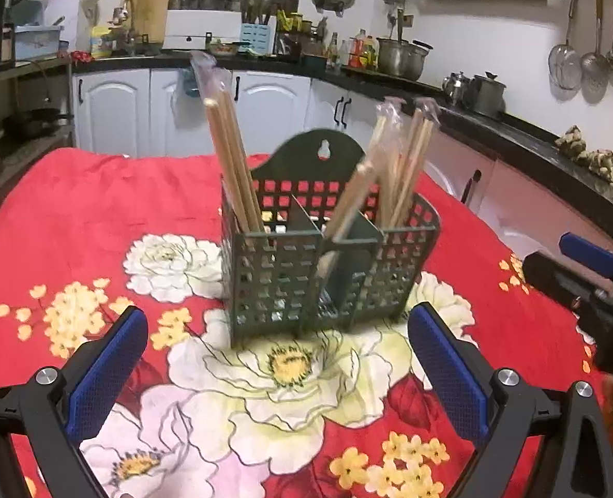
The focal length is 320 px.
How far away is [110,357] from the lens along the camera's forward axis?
76 mm

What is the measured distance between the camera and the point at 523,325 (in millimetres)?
319

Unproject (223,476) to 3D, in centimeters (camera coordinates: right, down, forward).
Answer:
(-4.7, 14.4, 15.7)

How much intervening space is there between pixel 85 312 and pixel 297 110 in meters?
1.543

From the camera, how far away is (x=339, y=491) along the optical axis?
161 millimetres

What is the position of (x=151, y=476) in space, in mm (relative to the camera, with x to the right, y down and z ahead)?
(-89, 144, 142)

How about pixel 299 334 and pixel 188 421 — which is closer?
pixel 188 421

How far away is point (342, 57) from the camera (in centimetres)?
174.5

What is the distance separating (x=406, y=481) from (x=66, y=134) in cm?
167.4

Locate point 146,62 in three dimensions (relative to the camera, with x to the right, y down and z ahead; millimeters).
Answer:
(-750, -887, 1187)

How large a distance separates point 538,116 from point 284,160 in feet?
3.722

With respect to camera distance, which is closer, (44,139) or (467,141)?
(467,141)

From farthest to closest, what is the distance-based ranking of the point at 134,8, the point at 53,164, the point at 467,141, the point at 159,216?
1. the point at 134,8
2. the point at 467,141
3. the point at 53,164
4. the point at 159,216

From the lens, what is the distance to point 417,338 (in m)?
0.105

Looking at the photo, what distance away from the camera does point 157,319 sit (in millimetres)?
248

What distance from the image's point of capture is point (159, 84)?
50.00 inches

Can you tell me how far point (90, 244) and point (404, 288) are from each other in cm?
33.9

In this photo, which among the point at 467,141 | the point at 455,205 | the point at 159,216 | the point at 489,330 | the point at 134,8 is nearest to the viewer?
the point at 489,330

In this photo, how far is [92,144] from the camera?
132.1cm

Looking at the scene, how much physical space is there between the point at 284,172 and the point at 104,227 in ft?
0.792

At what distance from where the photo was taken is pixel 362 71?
1141 millimetres

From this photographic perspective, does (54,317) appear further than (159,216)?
No

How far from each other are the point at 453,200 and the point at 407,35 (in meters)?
1.508
